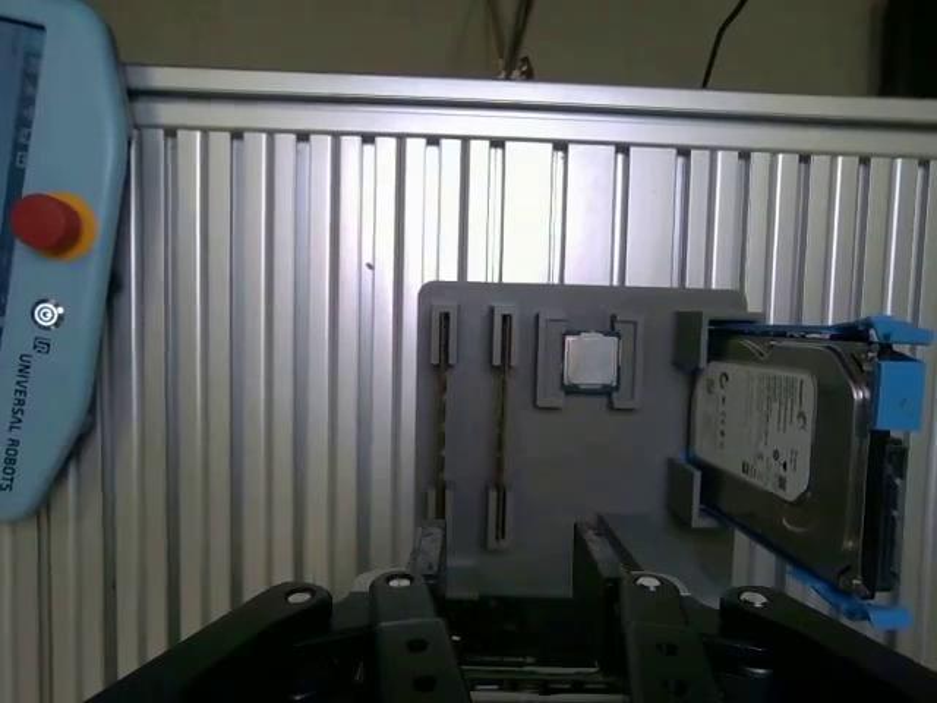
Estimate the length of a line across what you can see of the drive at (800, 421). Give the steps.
Actual size ≈ 10.2 cm
Edge pixels: (786, 557), (810, 333)
Size in the image = √((810 − 786)² + (557 − 333)²) = 225 px
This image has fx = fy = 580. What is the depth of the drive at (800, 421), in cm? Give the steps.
Distance = focal length × actual size ÷ size in the image = 580 × 10.2 ÷ 225 = 26.3 cm
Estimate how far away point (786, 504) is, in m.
0.262
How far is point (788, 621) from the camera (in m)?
0.098
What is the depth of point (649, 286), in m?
0.365
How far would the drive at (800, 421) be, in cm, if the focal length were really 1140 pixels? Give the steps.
Distance = focal length × actual size ÷ size in the image = 1140 × 10.2 ÷ 225 = 51.7 cm
